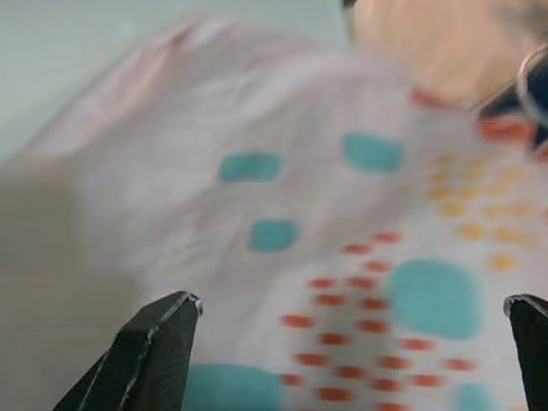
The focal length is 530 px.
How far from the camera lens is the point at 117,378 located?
0.081 m

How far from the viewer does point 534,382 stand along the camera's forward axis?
0.097m

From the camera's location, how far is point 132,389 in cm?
7.9

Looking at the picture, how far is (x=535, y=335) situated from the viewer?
9.9cm

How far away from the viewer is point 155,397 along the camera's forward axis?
86 millimetres
